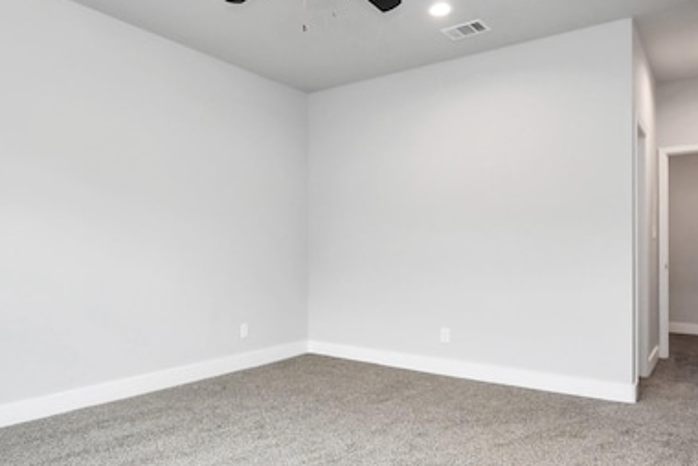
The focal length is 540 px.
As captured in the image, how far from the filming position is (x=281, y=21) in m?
3.98

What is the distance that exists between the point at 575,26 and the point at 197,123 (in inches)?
120

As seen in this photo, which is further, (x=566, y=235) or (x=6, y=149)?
(x=566, y=235)

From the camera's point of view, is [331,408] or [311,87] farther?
[311,87]

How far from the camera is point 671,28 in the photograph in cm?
449

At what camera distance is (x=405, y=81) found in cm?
525

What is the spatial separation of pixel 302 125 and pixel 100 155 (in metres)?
2.49

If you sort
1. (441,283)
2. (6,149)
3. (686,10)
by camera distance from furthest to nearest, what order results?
(441,283)
(686,10)
(6,149)

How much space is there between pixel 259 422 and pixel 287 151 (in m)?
3.00

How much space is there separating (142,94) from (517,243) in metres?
3.23

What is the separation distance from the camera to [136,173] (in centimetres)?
400

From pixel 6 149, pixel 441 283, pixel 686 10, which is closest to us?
pixel 6 149

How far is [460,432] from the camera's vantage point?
3.34m

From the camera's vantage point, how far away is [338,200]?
18.4ft

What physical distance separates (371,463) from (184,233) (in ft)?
8.09

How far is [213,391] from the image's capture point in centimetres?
406

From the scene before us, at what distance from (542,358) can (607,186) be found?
1.41 m

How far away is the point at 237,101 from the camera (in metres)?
4.97

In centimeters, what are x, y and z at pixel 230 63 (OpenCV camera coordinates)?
(-109, -153, 486)

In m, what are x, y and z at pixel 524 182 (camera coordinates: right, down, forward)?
(1.40, -0.40, 4.63)

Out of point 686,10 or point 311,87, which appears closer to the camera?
point 686,10

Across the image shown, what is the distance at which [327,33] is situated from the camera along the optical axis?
4.27 m

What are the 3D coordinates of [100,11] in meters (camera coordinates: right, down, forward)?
(-1.79, -1.58, 3.74)
